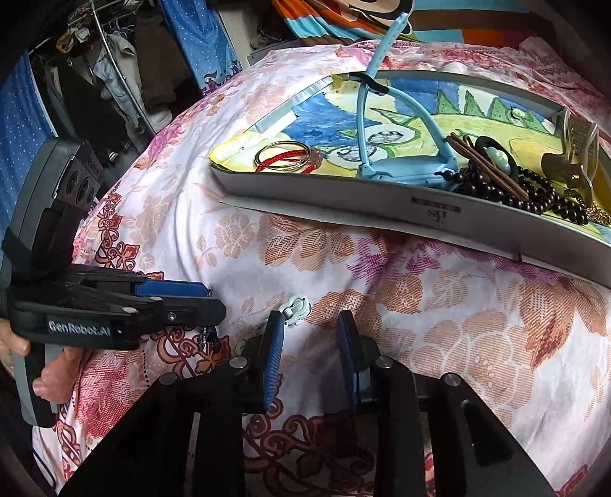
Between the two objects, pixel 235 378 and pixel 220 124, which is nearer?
pixel 235 378

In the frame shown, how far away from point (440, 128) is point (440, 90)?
0.100 metres

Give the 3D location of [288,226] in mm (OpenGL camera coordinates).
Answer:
(-13, 22, -166)

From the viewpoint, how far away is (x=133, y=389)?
4.39 inches

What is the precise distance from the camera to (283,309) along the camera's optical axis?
14.0 centimetres

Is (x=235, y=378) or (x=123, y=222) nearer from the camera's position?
(x=235, y=378)

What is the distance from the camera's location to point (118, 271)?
0.462 feet

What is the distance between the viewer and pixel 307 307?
13.8 cm

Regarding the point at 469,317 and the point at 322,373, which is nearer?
the point at 469,317

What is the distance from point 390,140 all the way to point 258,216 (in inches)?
5.10

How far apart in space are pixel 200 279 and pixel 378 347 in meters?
0.135

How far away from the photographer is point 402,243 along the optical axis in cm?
12.9

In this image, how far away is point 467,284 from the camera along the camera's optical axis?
3.50 inches

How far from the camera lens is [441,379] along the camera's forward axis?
65 millimetres

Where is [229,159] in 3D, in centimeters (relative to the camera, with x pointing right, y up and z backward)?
(-6.6, 8.5, -18.1)

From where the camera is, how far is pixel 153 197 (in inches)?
8.71

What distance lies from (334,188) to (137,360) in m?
0.174

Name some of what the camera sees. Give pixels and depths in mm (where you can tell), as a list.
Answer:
- shallow grey box (344, 203): 129 mm
- white hair clip (296, 308): 140 mm
- red cord (285, 155)
- blue dotted curtain (198, 39)
- blue watch (401, 168): 109 mm
